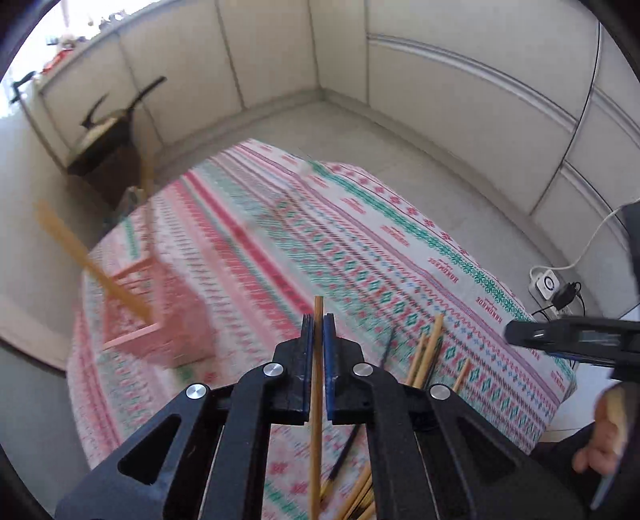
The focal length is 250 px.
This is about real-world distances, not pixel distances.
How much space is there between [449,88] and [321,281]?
663 mm

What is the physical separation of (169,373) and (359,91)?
42.32 inches

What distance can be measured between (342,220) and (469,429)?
0.903ft

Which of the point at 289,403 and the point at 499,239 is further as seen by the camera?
the point at 499,239

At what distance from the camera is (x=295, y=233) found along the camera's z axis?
0.300 meters

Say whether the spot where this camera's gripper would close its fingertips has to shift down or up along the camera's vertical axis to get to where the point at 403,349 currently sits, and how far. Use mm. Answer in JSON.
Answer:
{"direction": "down", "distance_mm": 48}

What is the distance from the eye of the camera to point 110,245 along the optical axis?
13.01 inches

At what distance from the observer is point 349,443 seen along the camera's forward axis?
0.172 meters

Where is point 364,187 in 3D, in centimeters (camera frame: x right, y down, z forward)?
(6.2, -10.4, 33.3)

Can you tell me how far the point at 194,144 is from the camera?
942mm

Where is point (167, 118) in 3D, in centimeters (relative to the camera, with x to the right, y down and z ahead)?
(-64.5, -60.4, 76.4)

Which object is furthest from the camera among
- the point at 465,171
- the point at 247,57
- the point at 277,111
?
the point at 277,111

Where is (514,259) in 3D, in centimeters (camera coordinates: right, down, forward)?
(53.6, -0.5, 52.5)

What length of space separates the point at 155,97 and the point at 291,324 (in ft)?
3.441

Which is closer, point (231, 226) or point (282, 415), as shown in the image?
point (282, 415)

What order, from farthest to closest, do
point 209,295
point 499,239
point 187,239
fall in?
point 499,239, point 187,239, point 209,295

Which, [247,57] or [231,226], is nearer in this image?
[231,226]

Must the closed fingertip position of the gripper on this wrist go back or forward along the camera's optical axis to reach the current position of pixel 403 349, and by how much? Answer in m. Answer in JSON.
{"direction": "forward", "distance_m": 0.083}

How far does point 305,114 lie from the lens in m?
1.023

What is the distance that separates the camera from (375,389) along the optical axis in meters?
0.065

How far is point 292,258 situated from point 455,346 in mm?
201

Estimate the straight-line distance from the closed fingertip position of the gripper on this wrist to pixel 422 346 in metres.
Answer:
0.134

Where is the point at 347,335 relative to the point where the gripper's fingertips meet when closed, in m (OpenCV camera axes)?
(0.026, 0.036, 0.097)

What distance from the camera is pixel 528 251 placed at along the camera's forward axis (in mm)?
532

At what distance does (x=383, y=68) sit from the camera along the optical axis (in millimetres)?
638

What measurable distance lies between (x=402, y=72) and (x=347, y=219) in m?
0.668

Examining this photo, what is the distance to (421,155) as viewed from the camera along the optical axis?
780mm
